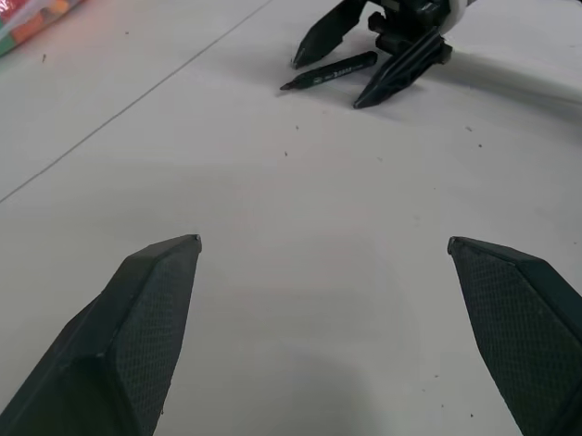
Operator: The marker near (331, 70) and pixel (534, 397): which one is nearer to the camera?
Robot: pixel (534, 397)
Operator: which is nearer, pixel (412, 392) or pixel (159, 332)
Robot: pixel (159, 332)
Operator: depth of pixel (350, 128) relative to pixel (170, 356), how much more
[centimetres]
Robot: 16.8
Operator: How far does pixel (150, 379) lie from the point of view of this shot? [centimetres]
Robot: 6.8
